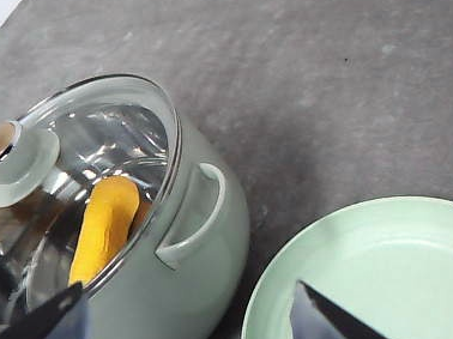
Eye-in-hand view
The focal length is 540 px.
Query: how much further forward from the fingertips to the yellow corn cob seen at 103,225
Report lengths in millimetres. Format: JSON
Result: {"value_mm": 290}
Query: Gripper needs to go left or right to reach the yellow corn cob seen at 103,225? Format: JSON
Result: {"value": "left"}
